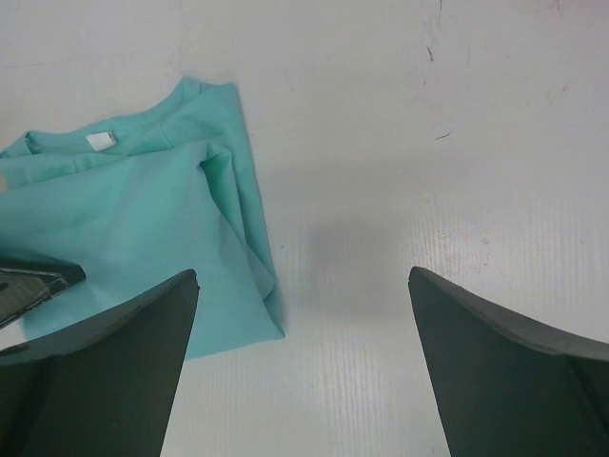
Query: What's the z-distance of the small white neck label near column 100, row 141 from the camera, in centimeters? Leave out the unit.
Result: 34.1
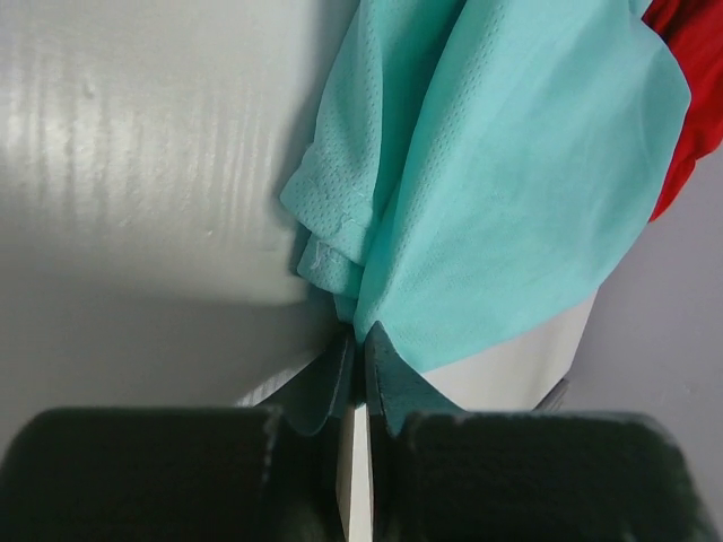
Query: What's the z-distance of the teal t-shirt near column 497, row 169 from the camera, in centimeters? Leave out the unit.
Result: 16.6
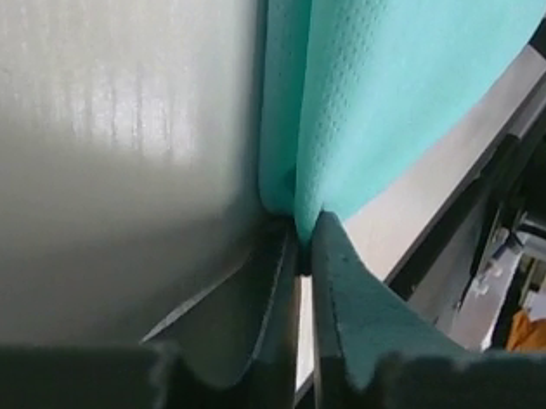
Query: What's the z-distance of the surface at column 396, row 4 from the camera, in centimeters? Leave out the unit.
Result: 12.2
